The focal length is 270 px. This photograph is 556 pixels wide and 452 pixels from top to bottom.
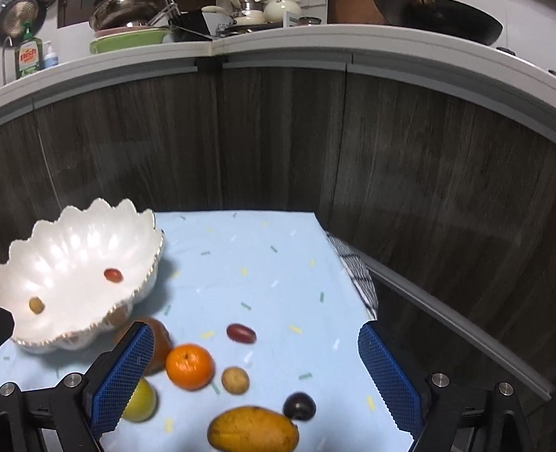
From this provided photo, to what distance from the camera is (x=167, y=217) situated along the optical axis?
0.471 meters

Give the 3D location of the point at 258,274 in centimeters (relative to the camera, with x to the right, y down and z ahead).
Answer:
(-2.7, 6.6, 36.3)

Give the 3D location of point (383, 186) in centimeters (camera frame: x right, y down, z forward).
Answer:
(16.9, -6.5, 40.4)

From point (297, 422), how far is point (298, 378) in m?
0.047

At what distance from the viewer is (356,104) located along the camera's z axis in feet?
1.247

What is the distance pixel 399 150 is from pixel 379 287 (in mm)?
255

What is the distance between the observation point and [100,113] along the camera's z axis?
450 mm

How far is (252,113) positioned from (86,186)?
0.415 m

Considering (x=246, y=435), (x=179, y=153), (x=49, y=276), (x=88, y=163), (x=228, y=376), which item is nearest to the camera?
(x=246, y=435)

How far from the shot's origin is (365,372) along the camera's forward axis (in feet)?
0.775

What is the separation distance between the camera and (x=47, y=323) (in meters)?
0.238

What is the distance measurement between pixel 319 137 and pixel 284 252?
0.716 feet

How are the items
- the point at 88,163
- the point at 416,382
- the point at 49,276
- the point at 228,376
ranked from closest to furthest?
the point at 416,382 < the point at 228,376 < the point at 49,276 < the point at 88,163

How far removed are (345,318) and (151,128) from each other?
0.572m

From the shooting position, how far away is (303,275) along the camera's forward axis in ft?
1.188

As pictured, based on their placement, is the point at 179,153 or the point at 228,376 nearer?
the point at 228,376

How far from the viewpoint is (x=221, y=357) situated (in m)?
0.253

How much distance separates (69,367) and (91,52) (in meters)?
0.996

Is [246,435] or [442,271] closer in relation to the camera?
[246,435]

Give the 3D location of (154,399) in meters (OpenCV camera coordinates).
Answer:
(-0.111, 0.158, 0.189)

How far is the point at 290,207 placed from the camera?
59.0 cm

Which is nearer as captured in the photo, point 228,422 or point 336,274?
point 228,422

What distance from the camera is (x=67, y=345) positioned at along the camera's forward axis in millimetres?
185
